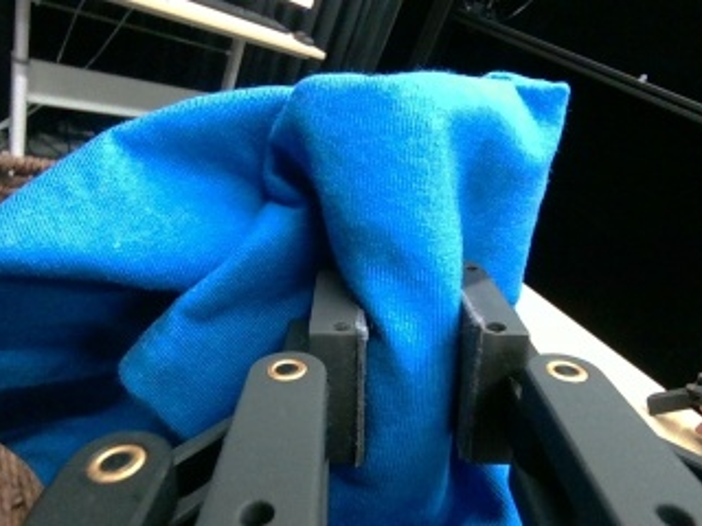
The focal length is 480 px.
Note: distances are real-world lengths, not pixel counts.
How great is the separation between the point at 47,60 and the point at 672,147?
214.5 cm

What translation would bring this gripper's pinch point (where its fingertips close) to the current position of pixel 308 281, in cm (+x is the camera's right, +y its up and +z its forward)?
(-1.9, 0.4, -1.8)

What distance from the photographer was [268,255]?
91 mm

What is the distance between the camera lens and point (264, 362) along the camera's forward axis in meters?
0.070

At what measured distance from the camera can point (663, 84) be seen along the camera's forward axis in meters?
1.222

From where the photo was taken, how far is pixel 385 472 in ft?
0.275

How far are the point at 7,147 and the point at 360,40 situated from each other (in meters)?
1.806

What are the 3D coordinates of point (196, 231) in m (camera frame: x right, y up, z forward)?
(-0.030, 0.006, 0.094)

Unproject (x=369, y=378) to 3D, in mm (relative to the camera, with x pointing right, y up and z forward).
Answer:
(3, -20, 82)

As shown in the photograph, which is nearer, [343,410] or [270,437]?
[270,437]

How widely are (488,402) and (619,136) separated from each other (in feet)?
4.790

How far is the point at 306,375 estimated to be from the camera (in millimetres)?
67

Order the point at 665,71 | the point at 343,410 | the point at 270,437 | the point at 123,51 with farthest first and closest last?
the point at 123,51 > the point at 665,71 > the point at 343,410 > the point at 270,437

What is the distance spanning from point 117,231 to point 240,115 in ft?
0.105

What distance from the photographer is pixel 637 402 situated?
523mm

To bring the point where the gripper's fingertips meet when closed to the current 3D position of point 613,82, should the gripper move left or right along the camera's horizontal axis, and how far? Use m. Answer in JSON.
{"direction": "right", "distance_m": 0.685}

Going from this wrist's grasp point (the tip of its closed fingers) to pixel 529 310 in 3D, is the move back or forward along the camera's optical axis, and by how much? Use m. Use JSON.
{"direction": "forward", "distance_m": 0.512}

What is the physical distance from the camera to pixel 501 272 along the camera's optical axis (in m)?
0.099

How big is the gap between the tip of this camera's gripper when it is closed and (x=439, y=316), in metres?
0.033

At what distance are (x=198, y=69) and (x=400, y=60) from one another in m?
1.003

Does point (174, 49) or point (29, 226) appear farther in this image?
point (174, 49)

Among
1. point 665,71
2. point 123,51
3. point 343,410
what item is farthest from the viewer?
point 123,51

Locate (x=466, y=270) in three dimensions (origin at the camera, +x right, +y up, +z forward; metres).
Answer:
(0.023, -0.002, 0.093)

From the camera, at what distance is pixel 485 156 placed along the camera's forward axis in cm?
8.6

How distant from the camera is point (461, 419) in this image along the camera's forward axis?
0.269 ft

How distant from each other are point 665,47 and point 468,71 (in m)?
0.594

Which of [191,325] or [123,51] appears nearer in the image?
[191,325]
